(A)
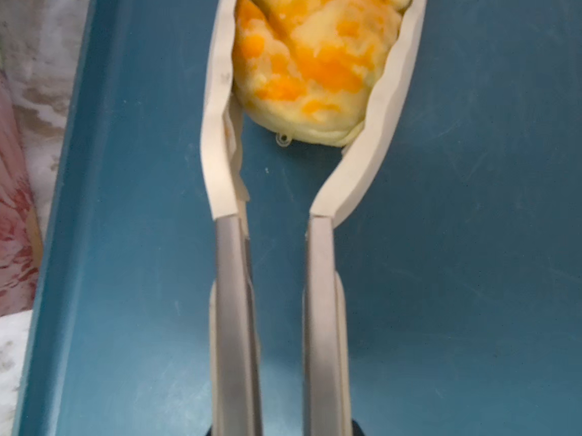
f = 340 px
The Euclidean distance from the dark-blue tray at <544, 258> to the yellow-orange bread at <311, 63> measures 0.120m.
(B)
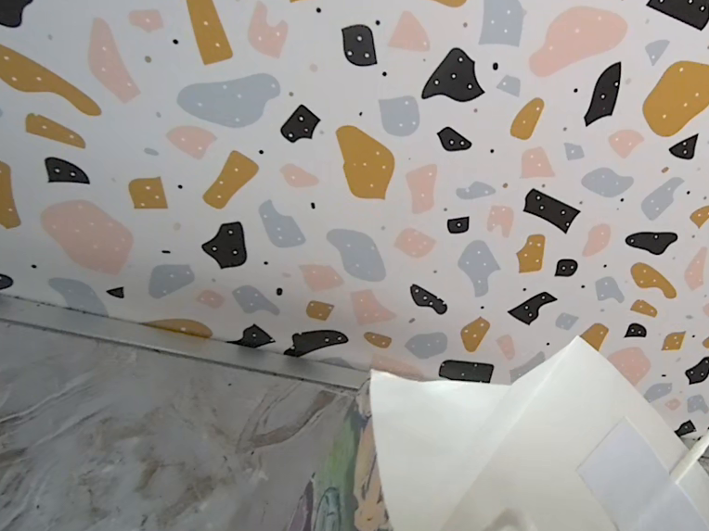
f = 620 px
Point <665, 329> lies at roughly 0.596m from the camera.
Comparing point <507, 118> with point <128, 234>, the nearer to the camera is point <507, 118>.
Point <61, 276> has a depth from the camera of 0.567m.
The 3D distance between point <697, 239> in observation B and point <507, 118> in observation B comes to 0.228m.
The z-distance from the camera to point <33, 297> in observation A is 0.140m.
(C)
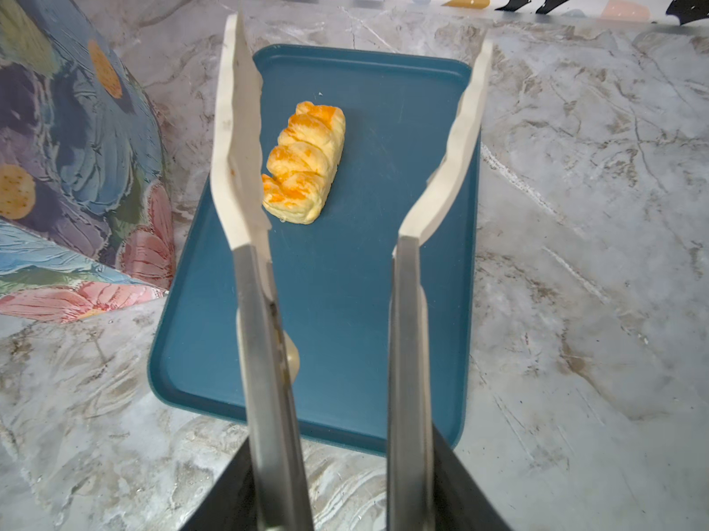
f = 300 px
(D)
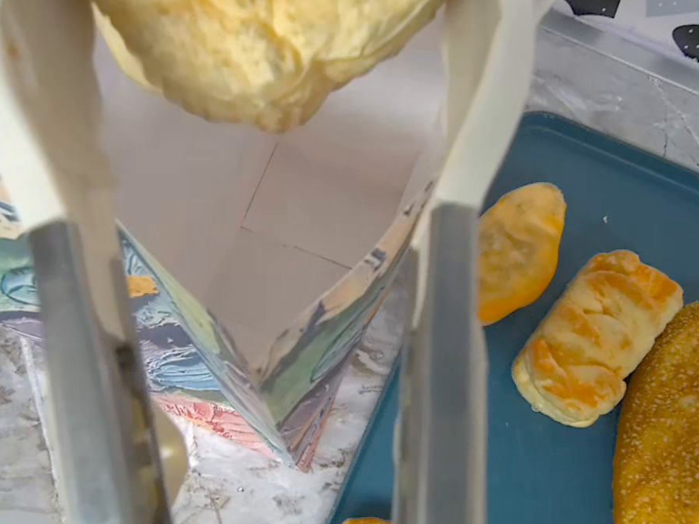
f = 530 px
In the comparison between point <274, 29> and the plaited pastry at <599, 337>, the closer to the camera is point <274, 29>.
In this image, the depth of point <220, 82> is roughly 0.087m.
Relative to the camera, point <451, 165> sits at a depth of 0.073m.
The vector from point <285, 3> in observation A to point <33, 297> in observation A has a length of 0.144m.
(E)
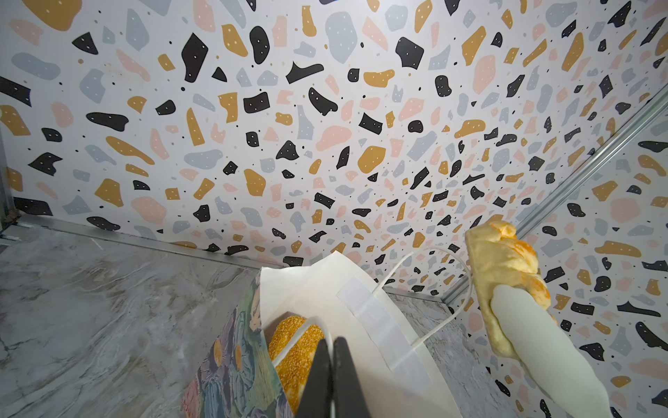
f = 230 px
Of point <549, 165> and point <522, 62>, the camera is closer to point <522, 62>.
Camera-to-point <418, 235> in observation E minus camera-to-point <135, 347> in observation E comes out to 0.362m.
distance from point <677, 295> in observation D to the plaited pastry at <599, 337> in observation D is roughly 0.061m
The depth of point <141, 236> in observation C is 0.247m.
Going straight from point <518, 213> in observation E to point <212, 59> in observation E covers 0.920m.
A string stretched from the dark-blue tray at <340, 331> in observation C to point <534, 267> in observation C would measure 0.188m.
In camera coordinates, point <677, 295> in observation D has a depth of 0.346m.
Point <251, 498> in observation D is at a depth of 0.326m.
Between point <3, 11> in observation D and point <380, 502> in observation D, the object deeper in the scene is point <380, 502> in observation D.
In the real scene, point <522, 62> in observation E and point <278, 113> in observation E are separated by 0.506m, point to point.
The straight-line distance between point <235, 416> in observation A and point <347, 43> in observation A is 0.095m.
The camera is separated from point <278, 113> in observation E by 0.416m.
